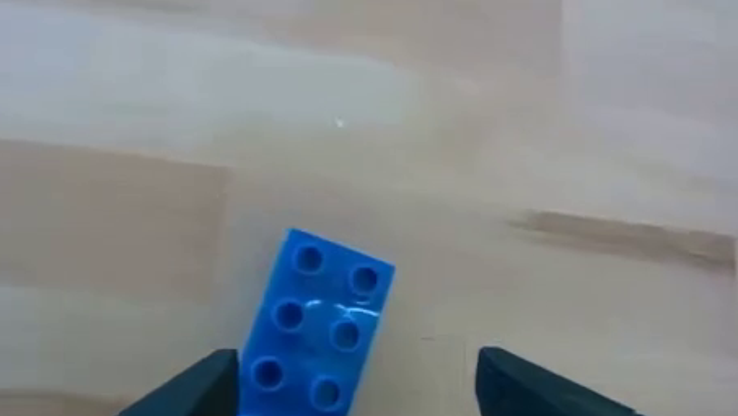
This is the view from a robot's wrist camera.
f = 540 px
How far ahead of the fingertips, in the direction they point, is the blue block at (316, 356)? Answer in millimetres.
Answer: 35 mm
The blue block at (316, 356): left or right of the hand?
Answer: Left
